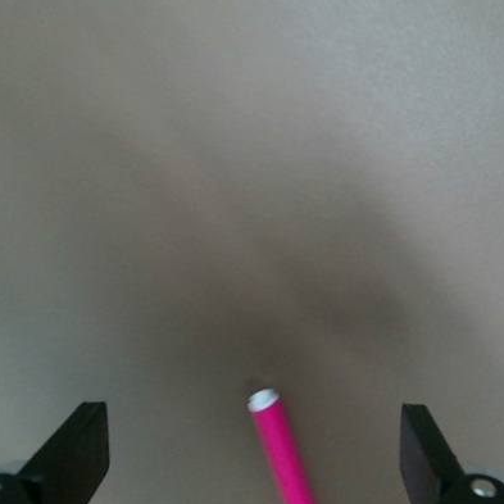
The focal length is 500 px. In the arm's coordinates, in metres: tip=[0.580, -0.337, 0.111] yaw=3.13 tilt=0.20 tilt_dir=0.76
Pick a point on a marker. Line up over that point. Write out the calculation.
Marker: at (284, 459)
Where the gripper would land: (298, 291)
Gap right in the picture ≈ -0.009 m
Gap up in the picture ≈ -0.099 m
Picture right, in the arm's axes = (cos(yaw), sin(yaw)) = (cos(3.13), sin(3.13)) = (-1.000, 0.012)
Picture up, in the arm's axes = (-sin(yaw), cos(yaw)) = (-0.012, -1.000)
Move = gap right * picture right + gap up * picture up = -0.009 * (-1.000, 0.012) + (-0.099) * (-0.012, -1.000) = (0.010, 0.099) m
Target = tip + move = (0.580, -0.337) + (0.010, 0.099) = (0.590, -0.238) m
Distance to move = sqrt(0.010^2 + 0.099^2) = 0.100 m
Lined up already (within 0.02 m)? 0.100 >= 0.02, so no
